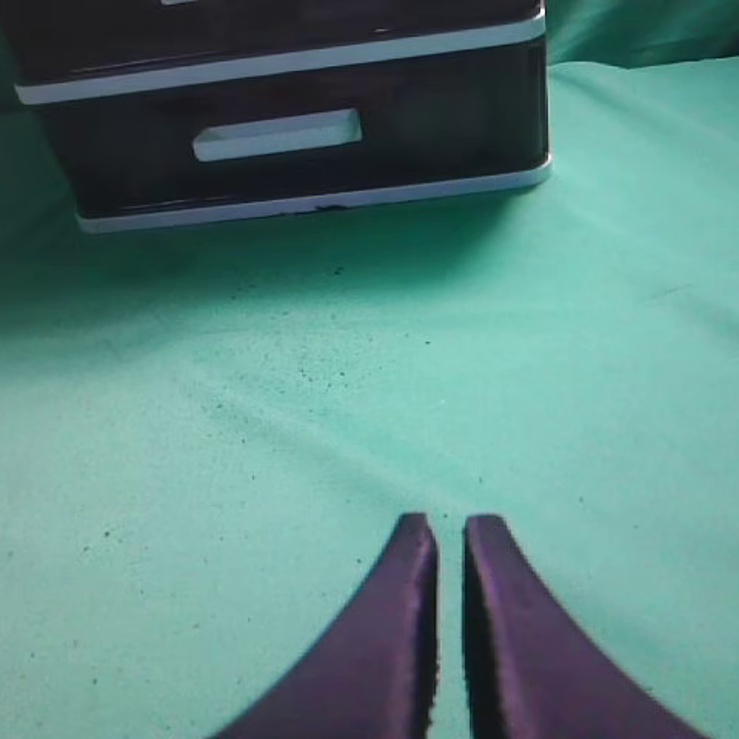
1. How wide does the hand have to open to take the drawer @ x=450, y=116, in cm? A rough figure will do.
I'd estimate 8 centimetres.
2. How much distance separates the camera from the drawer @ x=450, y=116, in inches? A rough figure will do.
Around 18 inches.
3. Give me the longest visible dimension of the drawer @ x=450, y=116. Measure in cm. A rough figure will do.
I'd put the drawer @ x=450, y=116 at 32 centimetres.
